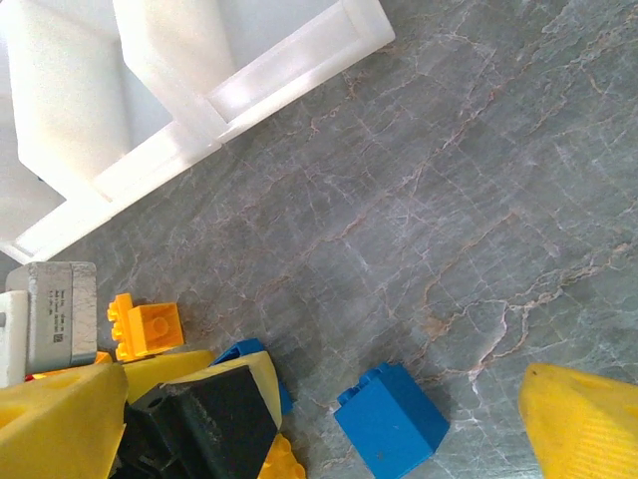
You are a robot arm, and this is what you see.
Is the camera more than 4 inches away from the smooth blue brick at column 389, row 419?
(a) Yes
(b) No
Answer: (a) Yes
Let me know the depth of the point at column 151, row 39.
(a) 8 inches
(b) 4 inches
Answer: (a) 8 inches
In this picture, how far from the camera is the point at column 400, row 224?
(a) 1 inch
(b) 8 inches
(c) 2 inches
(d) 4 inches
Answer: (b) 8 inches
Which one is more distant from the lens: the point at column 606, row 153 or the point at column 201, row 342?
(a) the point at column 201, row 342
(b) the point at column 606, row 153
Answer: (a) the point at column 201, row 342
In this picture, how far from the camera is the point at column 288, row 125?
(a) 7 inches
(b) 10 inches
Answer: (b) 10 inches
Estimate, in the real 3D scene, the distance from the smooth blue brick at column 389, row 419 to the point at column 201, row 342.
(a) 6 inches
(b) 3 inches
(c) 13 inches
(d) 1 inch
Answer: (a) 6 inches
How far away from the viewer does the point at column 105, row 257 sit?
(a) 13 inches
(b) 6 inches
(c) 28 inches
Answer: (a) 13 inches
